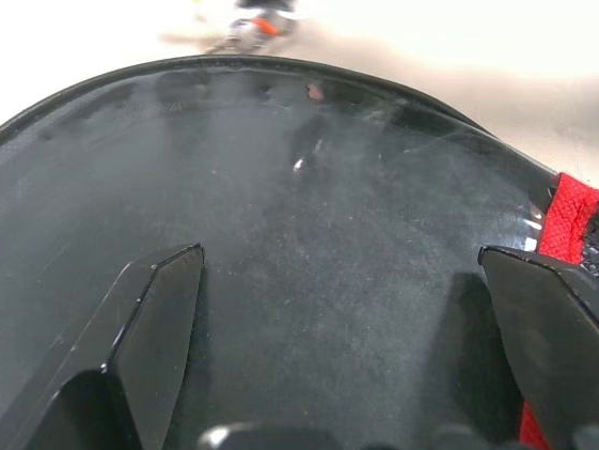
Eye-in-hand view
The distance between the camera and the spot at 351,124 comes out to 14 centimeters.
The picture puts the spot at 489,167 at a depth of 13 centimeters.
The estimated depth of the spot at 432,188 from the camera is 12 centimeters.
